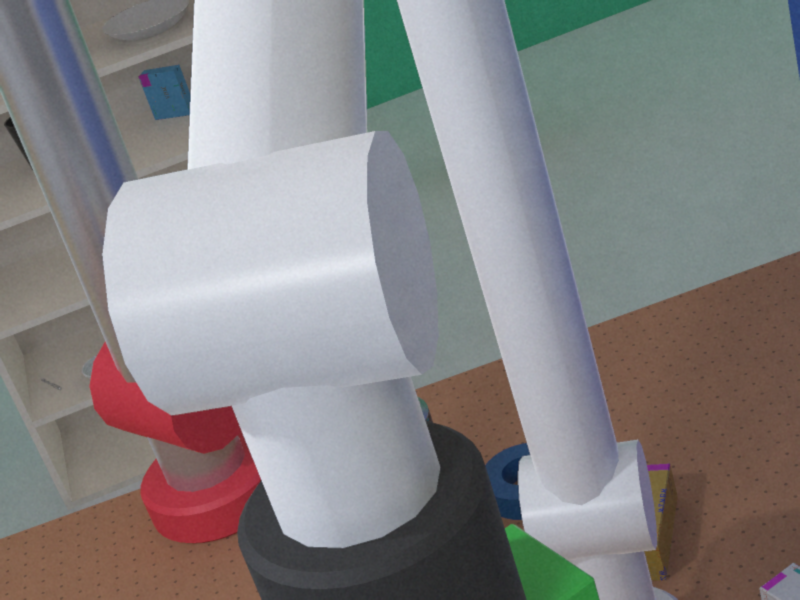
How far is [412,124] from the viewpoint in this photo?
13.130 feet

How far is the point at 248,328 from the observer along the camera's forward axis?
0.345m

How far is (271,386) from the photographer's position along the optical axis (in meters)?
0.359

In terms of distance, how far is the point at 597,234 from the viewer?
3.225 meters

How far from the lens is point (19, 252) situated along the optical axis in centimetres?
292.4

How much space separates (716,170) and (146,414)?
2.451 meters

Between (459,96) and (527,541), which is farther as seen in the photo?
(459,96)

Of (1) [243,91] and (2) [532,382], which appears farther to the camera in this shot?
(2) [532,382]

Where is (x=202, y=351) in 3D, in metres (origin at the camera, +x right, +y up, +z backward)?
(-0.047, -0.012, -0.349)

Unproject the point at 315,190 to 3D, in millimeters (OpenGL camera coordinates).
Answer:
(-20, 25, -343)

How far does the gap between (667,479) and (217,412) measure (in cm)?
32.9

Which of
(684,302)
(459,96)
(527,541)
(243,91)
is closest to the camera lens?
(243,91)

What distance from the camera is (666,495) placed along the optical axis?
0.980 m

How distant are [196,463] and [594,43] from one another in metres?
3.215

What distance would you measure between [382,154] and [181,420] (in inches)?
28.67

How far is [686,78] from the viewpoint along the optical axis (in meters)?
3.774

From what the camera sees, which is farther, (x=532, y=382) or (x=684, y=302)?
(x=684, y=302)

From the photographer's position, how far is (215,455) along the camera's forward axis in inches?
43.71

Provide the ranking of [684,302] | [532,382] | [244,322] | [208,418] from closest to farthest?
[244,322] < [532,382] < [208,418] < [684,302]

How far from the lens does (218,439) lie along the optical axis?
3.578ft

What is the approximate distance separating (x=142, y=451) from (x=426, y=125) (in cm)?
139.9

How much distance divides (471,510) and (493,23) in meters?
0.332

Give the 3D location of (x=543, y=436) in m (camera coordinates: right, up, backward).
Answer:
(0.076, -0.072, -0.783)
